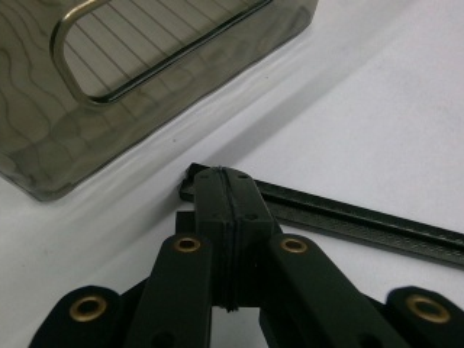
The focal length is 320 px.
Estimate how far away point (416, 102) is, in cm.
13.2
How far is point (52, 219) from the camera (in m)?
0.121
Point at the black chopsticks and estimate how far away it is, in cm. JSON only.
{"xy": [350, 218], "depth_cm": 9.9}
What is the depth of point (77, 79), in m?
0.148
